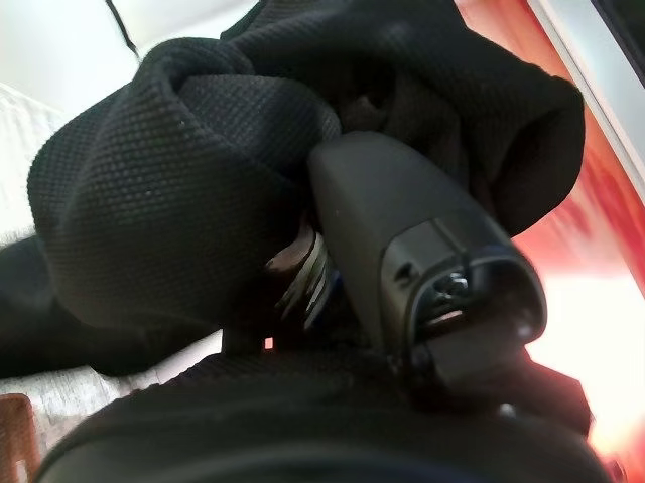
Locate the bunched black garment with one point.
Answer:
(182,192)

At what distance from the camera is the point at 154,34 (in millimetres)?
2881
